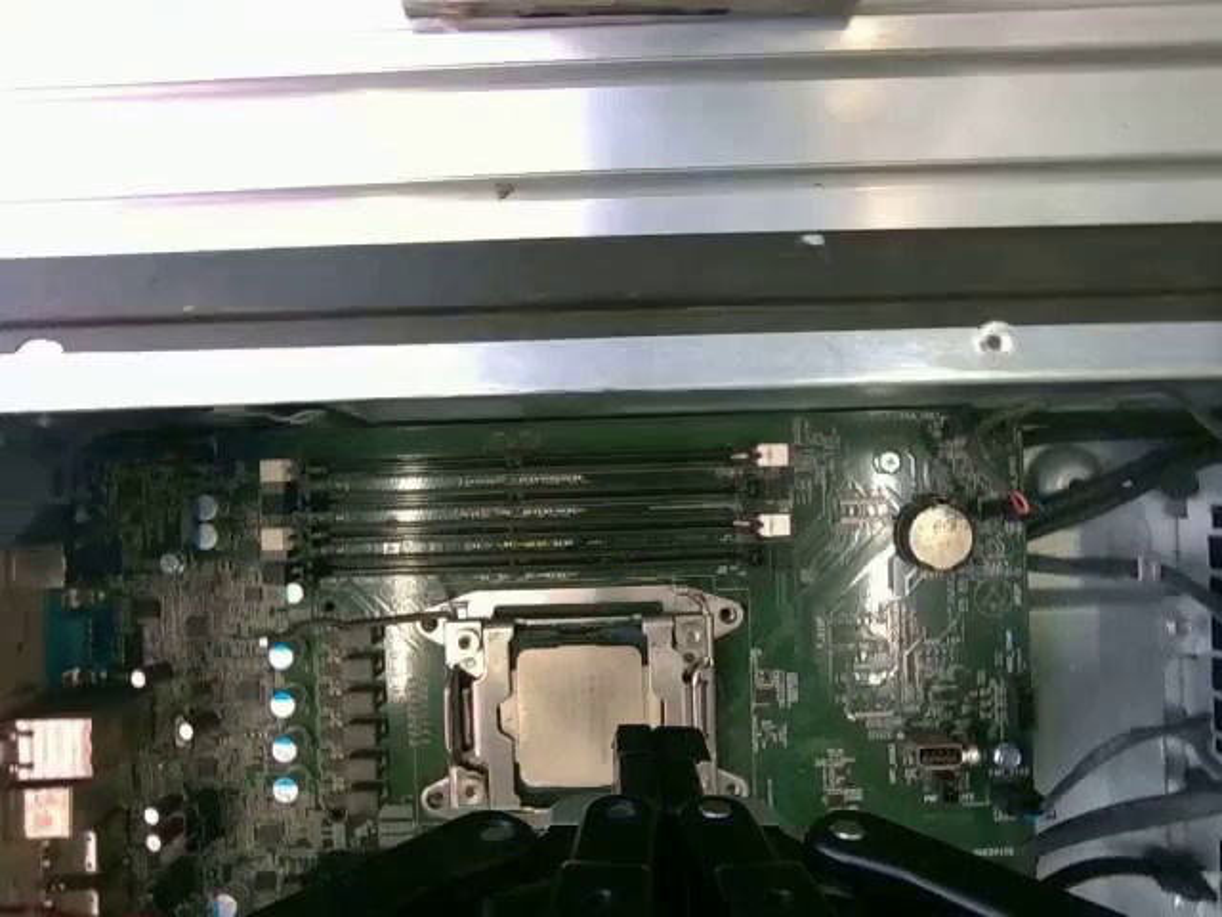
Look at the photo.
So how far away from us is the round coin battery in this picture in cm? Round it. 24 centimetres
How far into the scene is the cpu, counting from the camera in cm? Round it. 23 centimetres
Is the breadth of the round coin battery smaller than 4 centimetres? yes
